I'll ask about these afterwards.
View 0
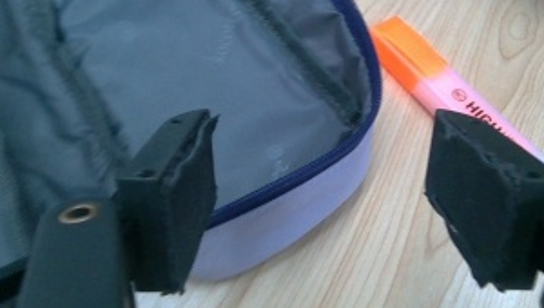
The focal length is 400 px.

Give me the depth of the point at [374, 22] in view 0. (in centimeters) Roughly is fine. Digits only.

22

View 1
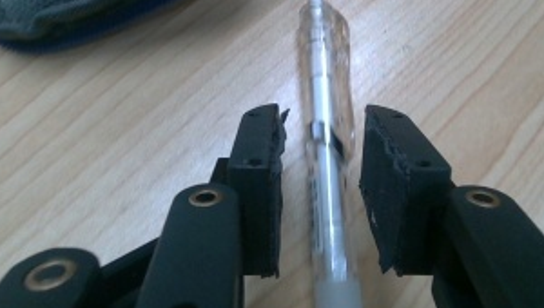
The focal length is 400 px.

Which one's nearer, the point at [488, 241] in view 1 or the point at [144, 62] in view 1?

point at [488, 241] in view 1

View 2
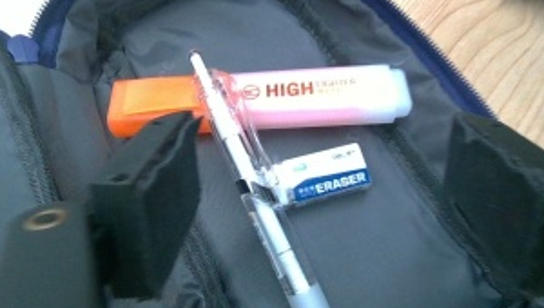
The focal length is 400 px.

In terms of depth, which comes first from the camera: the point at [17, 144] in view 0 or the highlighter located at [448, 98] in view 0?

point at [17, 144] in view 0

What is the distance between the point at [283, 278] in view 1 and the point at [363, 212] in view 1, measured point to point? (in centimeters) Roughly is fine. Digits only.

3

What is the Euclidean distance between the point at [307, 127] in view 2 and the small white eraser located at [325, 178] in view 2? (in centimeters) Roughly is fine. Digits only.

3

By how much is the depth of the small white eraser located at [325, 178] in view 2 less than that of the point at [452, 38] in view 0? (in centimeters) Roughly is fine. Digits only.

7

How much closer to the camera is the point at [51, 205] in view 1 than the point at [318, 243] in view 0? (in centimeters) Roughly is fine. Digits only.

5

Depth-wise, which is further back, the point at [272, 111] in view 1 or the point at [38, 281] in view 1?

point at [272, 111] in view 1

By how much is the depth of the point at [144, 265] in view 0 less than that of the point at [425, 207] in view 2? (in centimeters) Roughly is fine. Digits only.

8

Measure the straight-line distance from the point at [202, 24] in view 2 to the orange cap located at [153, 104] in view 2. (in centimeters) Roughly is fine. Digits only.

6

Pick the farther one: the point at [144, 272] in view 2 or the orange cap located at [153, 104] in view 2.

orange cap located at [153, 104] in view 2

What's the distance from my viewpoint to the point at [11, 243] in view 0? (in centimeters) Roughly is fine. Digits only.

12

